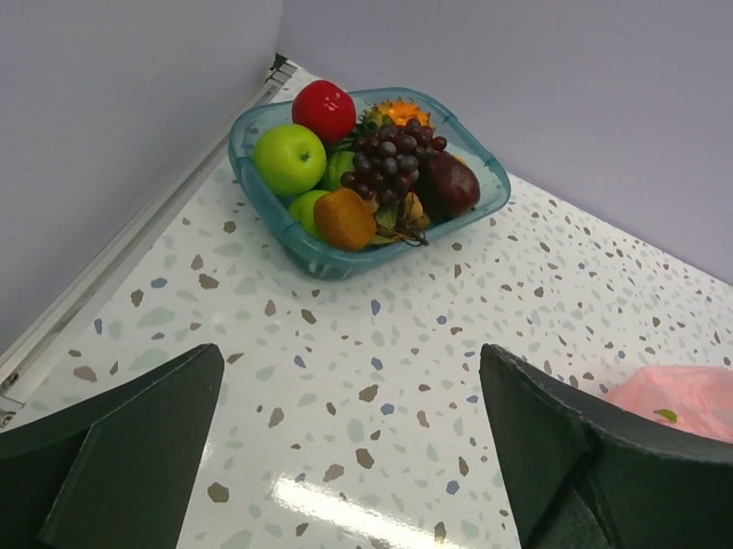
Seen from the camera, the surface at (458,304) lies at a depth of 23.1 inches.
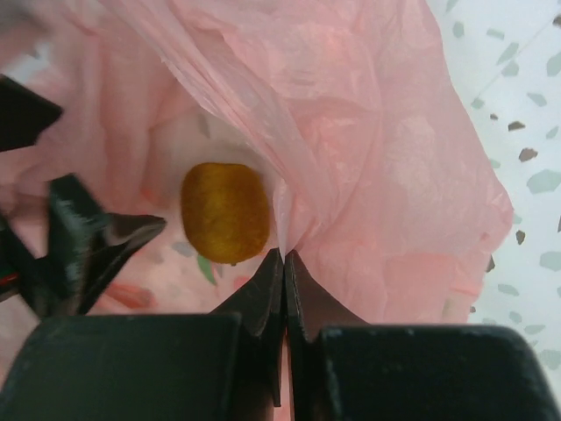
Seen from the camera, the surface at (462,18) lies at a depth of 7.9 inches.
